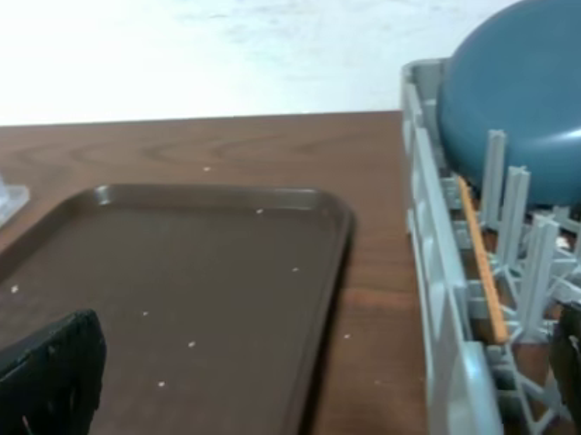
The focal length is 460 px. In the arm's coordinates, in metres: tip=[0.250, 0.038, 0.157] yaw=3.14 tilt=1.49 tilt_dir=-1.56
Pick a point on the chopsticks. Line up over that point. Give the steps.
Chopsticks: at (481, 266)
Going straight down, the gripper lands: below the picture
Offset right in the picture ≈ 0.092 m
Offset up in the picture ≈ 0.179 m
Picture right, in the arm's axes = (cos(yaw), sin(yaw)) = (cos(3.14), sin(3.14)) = (-1.000, 0.002)
Picture up, in the arm's axes = (-sin(yaw), cos(yaw)) = (-0.002, -1.000)
Move = offset right × picture right + offset up × picture up = 0.092 × (-1.000, 0.002) + 0.179 × (-0.002, -1.000) = (-0.092, -0.179) m
Target = tip + move = (0.250, 0.038) + (-0.092, -0.179) = (0.158, -0.141) m
Length of the move = √((-0.092)² + (-0.179)²) = 0.201 m
Lined up already (within 0.02 m)? 0.201 ≥ 0.02, so no
